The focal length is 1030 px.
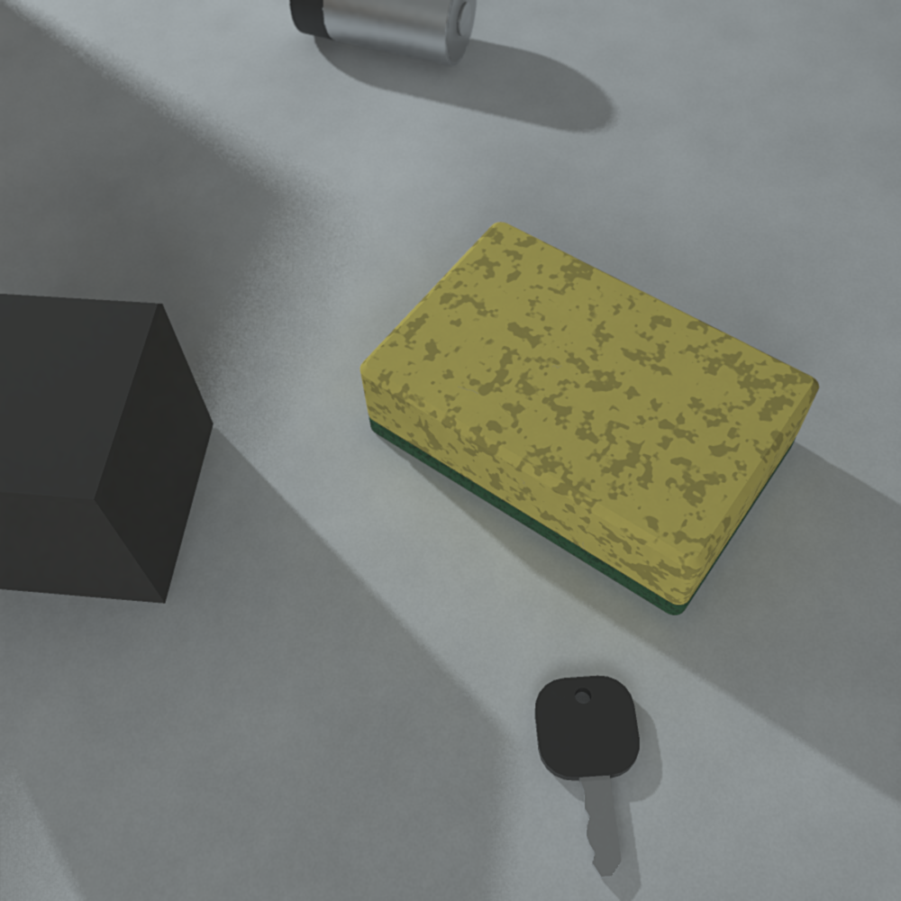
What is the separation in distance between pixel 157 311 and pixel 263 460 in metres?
0.06

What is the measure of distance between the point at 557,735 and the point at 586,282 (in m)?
0.12

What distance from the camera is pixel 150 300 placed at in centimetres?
32.7

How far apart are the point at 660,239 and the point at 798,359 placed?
6.1 cm

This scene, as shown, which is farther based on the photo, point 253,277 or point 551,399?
point 253,277

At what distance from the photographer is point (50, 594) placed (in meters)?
0.27

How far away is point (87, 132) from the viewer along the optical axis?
0.37m

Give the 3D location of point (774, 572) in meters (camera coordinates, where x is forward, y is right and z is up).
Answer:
(0.270, 0.085, -0.032)

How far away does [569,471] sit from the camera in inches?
9.95

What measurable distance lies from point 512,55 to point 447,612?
22.3 cm

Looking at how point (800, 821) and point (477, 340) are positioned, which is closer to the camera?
point (800, 821)

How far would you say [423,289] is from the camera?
325 mm

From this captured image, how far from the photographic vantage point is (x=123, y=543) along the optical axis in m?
0.24

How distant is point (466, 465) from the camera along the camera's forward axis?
274 millimetres

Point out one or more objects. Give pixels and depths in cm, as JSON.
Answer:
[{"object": "key", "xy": [590, 750], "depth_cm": 24.4}]

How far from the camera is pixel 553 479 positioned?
0.25 meters

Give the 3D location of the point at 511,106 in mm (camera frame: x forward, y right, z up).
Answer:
(368, 22, 123)

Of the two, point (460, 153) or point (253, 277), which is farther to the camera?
point (460, 153)
